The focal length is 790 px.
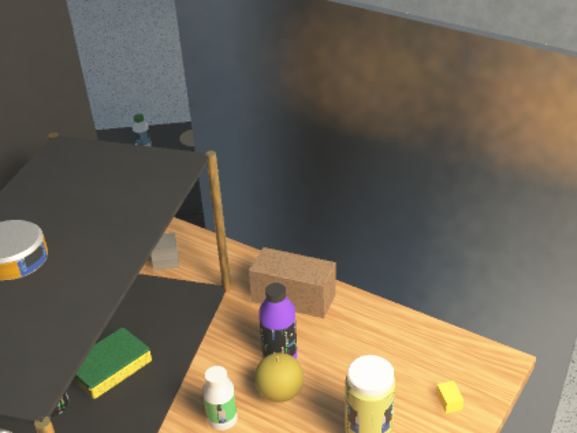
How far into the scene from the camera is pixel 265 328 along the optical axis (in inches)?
46.28

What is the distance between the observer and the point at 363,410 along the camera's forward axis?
1017mm

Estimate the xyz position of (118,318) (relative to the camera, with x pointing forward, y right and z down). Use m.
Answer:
(1.313, -0.277, 0.169)

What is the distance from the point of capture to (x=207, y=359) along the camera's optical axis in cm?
123.9

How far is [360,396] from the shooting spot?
1.007 m

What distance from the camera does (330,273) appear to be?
4.209 ft

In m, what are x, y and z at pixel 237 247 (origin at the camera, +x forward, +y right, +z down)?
(1.460, -0.093, 0.059)

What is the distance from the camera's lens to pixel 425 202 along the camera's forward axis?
1.568m

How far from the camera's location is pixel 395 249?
168.1cm

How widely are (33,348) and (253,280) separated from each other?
472 millimetres

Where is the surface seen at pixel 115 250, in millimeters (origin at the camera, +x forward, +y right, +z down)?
(1029, -220, 45)

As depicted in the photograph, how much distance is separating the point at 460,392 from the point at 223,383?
355 millimetres

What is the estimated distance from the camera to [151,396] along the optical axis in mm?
1176

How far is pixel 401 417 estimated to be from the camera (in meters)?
1.130
